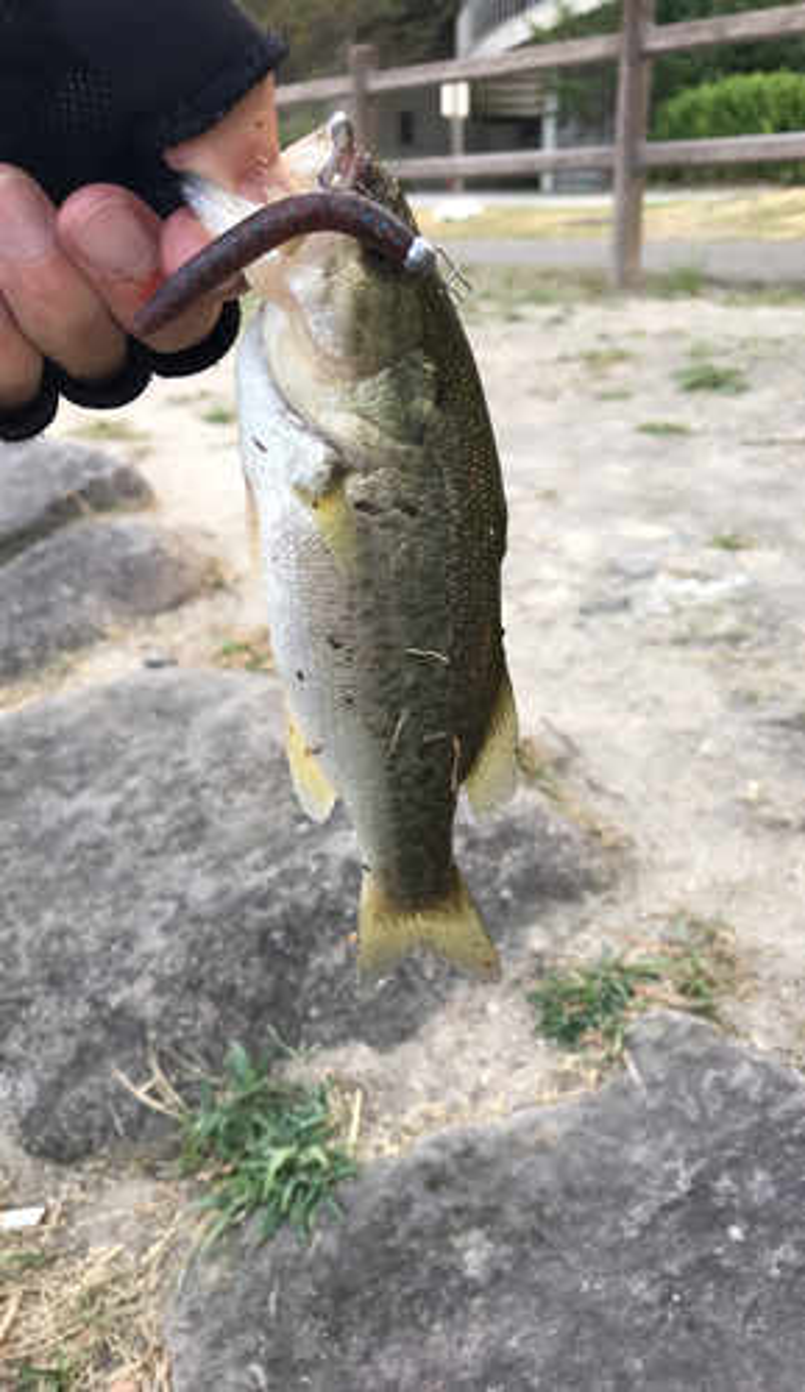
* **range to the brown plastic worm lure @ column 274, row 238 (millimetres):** 274
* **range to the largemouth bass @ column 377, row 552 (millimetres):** 335
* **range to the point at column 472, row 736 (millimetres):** 371
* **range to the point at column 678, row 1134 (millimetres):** 478
